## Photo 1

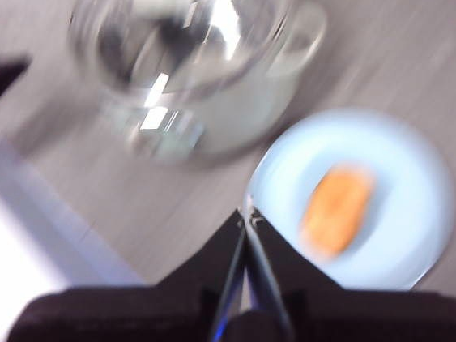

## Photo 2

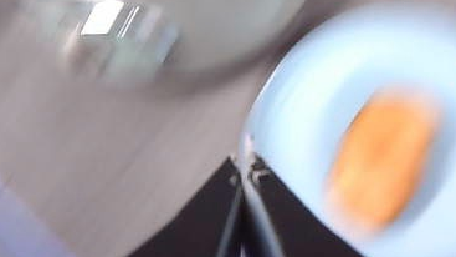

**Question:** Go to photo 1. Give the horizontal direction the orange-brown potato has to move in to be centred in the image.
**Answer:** Left

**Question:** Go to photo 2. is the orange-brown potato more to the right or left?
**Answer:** Right

